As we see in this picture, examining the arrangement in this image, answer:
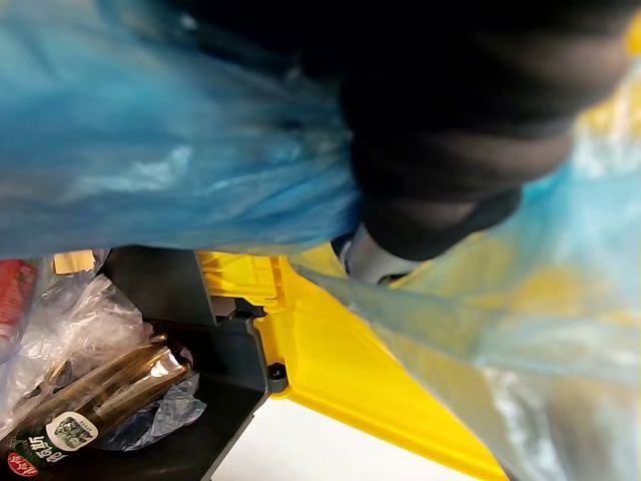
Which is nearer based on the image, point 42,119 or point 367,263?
point 42,119

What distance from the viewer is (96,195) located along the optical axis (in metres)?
0.08

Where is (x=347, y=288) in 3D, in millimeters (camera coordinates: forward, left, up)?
(127, -7, -17)

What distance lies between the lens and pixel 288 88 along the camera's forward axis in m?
0.07

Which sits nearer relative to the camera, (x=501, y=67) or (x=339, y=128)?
(x=501, y=67)

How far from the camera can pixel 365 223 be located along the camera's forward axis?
0.294 ft

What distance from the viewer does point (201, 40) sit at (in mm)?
68

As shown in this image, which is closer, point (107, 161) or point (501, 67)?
point (501, 67)

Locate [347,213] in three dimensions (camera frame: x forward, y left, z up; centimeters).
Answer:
(9.8, -0.5, 1.1)

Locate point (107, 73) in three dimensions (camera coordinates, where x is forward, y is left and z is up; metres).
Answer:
(0.068, 0.051, 0.039)

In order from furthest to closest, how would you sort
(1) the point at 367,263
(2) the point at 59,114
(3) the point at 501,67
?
(1) the point at 367,263 > (2) the point at 59,114 > (3) the point at 501,67

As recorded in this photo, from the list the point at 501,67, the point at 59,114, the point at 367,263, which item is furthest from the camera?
the point at 367,263

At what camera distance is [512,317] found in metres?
0.18

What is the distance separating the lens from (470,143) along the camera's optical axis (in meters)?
0.06

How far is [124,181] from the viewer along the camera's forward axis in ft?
0.27

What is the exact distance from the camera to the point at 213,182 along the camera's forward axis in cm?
8.8

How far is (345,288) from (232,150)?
0.230ft

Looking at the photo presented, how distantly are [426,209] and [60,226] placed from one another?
10.5 cm

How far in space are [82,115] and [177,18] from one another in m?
0.03

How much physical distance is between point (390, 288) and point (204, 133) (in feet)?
0.30

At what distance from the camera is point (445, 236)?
80 millimetres

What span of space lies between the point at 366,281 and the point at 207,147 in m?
0.07
